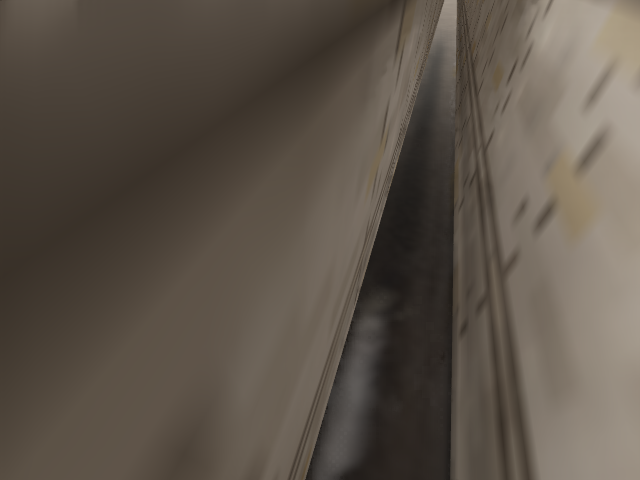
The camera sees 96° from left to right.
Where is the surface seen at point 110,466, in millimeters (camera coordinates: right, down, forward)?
(-57, 61, 78)

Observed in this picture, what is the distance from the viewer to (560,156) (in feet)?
1.862

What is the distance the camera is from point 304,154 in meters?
0.167

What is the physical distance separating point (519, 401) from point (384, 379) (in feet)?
1.417

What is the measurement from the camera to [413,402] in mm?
838

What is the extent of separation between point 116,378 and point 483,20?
2.827 meters

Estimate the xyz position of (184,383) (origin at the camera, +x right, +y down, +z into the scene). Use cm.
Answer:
(-4.9, 5.1, 10.3)

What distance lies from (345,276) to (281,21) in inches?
17.28

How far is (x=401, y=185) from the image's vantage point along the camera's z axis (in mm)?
1627

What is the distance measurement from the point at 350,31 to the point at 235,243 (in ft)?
0.572

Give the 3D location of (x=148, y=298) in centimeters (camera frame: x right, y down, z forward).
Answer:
(-4.6, 1.6, 7.7)

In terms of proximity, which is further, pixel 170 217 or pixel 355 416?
pixel 355 416

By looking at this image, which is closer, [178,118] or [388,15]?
[178,118]

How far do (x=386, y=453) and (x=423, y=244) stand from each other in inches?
32.18

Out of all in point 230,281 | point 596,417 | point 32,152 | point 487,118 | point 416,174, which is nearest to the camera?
point 32,152

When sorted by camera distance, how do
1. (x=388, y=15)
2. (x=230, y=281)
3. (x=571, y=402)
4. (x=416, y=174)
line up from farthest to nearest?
(x=416, y=174) > (x=571, y=402) > (x=388, y=15) > (x=230, y=281)

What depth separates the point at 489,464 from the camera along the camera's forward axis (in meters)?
0.553

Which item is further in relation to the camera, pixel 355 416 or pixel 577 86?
pixel 355 416

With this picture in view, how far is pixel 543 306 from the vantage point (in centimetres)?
50.3

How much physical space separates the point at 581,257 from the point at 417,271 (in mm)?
756

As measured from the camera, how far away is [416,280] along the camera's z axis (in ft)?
3.782

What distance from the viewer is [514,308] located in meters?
0.603

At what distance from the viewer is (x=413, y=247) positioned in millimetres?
1283
